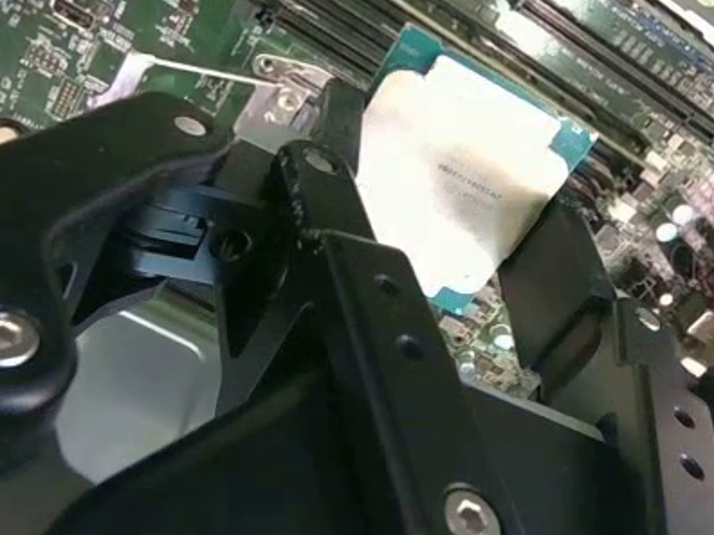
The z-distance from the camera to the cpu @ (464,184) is 6 in.
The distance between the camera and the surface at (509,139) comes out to 5 in.
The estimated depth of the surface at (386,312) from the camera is 3 in.
